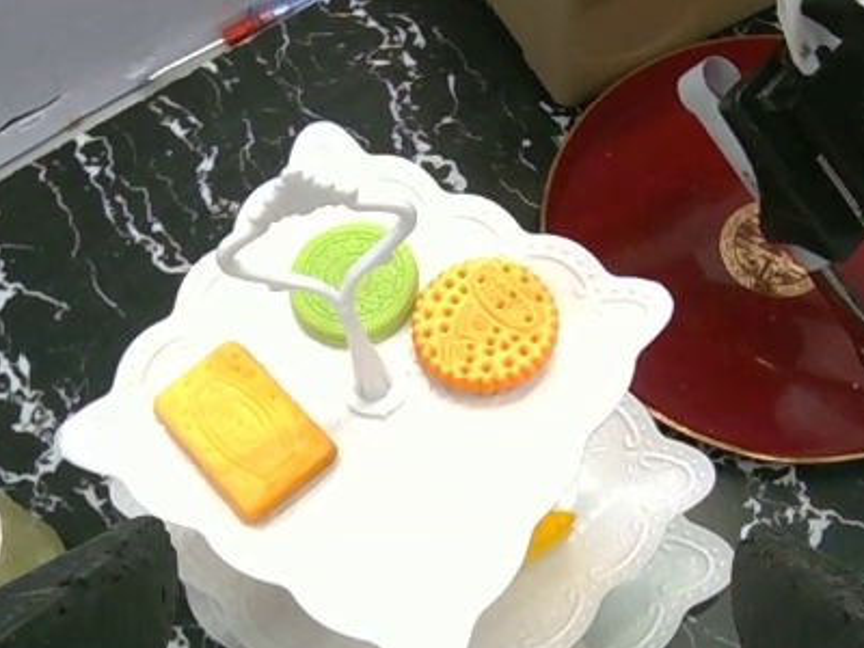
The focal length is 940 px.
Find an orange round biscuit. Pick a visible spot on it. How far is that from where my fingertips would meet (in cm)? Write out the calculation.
Where the fingertips would meet: pixel (449, 533), depth ~ 14.9 cm
Orange round biscuit: pixel (482, 322), depth ~ 30.1 cm
Ahead = object depth - fingertip depth = 30.1 - 14.9 = 15.2 cm
Right of the fingertips ~ 0.8 cm
Down from the fingertips ~ -4.9 cm
Distance = sqrt(ahead**2 + right**2 + down**2) = sqrt(15.2**2 + 0.8**2 + (-4.9)**2) = 16.0 cm
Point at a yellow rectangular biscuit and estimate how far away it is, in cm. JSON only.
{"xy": [245, 428], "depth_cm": 29.4}
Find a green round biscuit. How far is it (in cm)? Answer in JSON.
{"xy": [387, 297], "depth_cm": 30.9}
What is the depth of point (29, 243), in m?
0.630
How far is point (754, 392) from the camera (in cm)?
56.6
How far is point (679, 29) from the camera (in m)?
0.617
